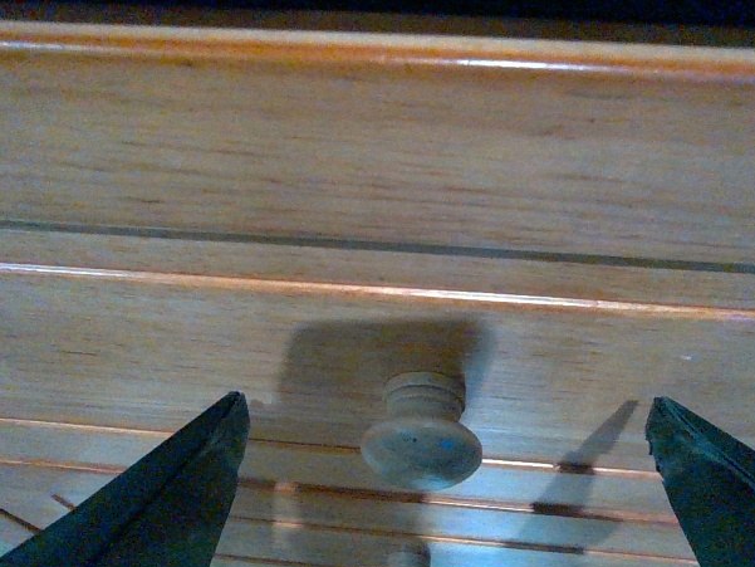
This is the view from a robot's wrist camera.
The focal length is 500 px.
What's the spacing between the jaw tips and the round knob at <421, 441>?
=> 9 mm.
